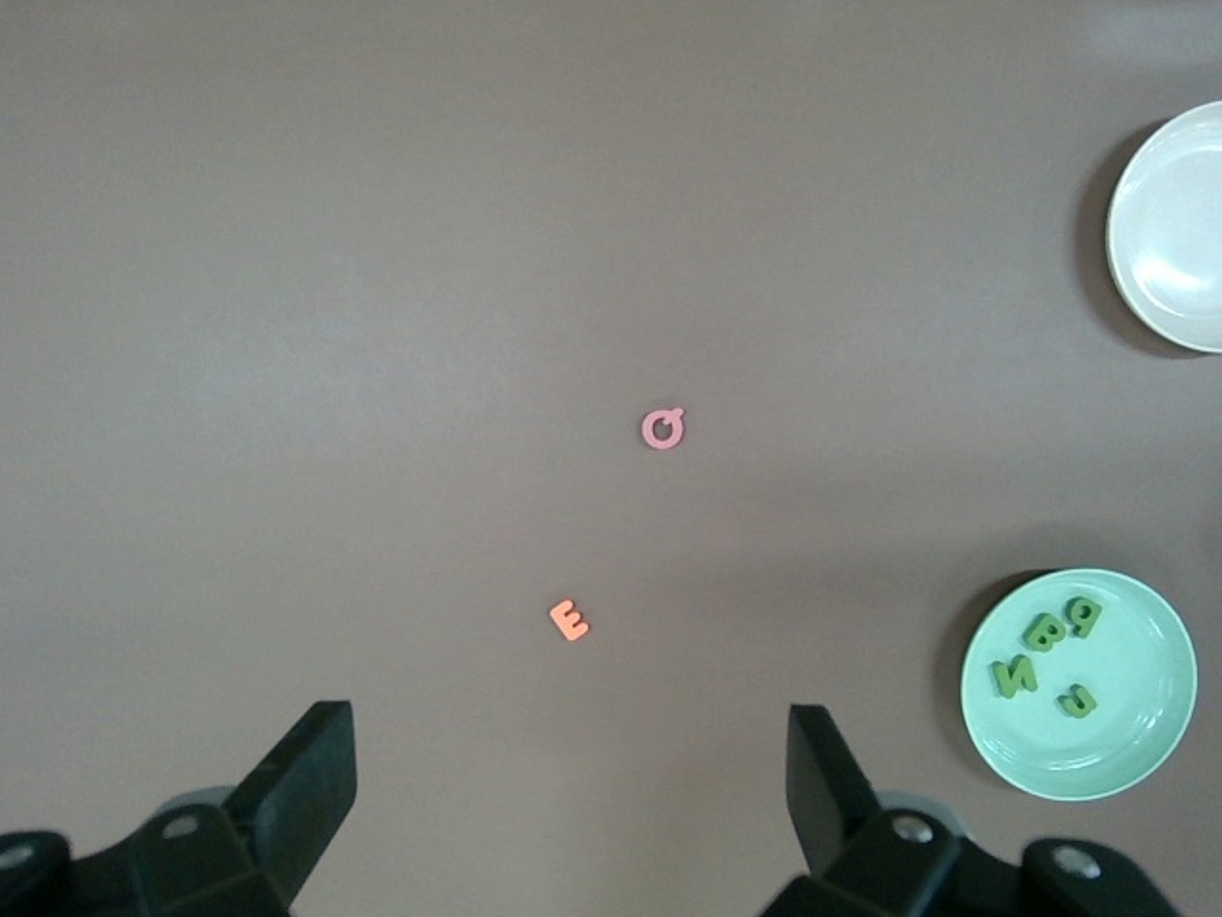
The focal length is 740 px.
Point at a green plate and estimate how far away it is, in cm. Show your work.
Location: (1131, 744)
Edges: (1079, 570), (1079, 801)
Apparent size = 801 - 570 = 231 px
True size ≈ 19.7 cm
Depth = focal length · true size / apparent size = 740 · 19.7 / 231 = 63.1 cm
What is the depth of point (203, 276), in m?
0.602
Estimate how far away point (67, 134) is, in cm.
59.3
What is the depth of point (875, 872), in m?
0.095
